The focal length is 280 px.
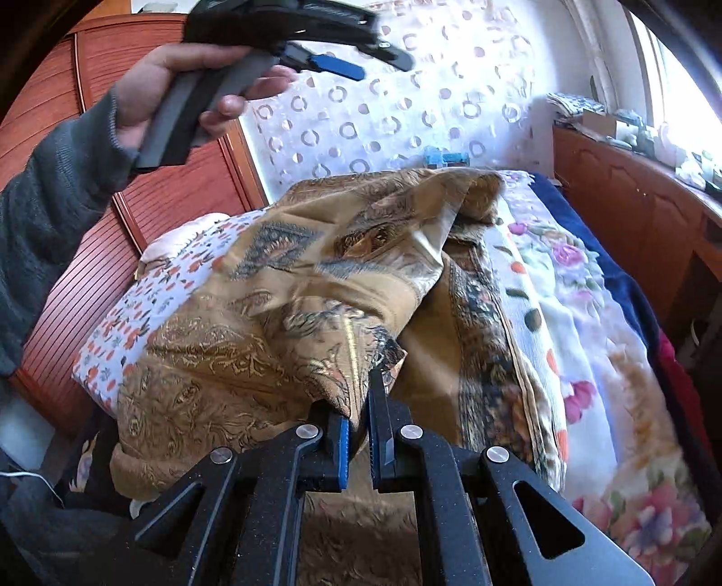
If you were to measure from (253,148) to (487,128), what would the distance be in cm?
192.3

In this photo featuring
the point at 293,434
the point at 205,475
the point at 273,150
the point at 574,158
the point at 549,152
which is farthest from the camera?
the point at 273,150

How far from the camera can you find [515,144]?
60.27 inches

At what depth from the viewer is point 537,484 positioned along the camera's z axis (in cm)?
4.9

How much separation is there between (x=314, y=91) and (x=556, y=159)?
1882mm

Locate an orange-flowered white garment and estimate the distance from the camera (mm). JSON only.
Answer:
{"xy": [158, 289], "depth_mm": 406}

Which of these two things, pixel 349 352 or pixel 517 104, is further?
pixel 517 104

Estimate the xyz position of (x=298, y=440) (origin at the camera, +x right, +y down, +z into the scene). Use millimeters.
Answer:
(-18, 39, 73)

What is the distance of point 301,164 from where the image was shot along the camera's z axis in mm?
2099

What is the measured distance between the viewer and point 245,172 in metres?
1.33

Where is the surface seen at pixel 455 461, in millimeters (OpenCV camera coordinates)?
(25, 41, 62)

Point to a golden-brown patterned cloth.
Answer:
(325, 271)

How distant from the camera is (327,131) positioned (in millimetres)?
1861

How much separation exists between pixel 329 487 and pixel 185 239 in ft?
2.13

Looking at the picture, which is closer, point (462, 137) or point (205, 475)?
point (205, 475)

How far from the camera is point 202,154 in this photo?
1.03 meters

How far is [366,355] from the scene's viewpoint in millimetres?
109

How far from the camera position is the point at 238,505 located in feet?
0.18

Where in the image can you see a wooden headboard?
(104, 253)

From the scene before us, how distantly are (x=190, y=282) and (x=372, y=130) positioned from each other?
1.94 meters
